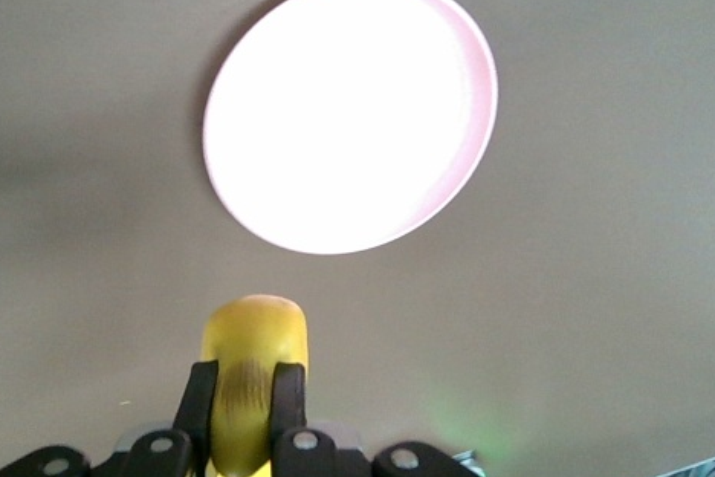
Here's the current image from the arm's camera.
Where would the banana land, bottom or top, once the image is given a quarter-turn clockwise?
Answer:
Top
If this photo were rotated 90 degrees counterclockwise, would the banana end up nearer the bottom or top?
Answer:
Bottom
